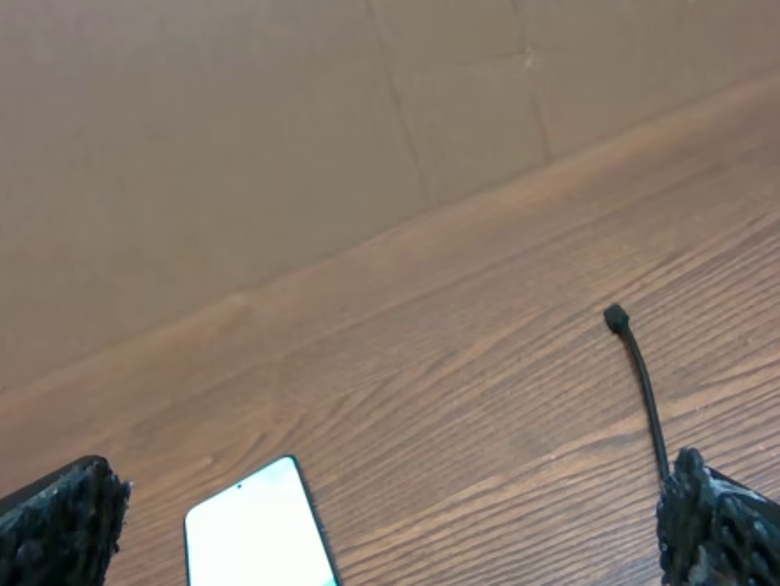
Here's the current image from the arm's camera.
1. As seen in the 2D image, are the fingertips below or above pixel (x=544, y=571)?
above
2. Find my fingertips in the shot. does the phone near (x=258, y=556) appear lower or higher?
lower
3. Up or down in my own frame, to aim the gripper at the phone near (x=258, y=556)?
down
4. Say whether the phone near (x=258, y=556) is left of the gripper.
yep
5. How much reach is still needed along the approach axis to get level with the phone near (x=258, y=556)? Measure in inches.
5 in
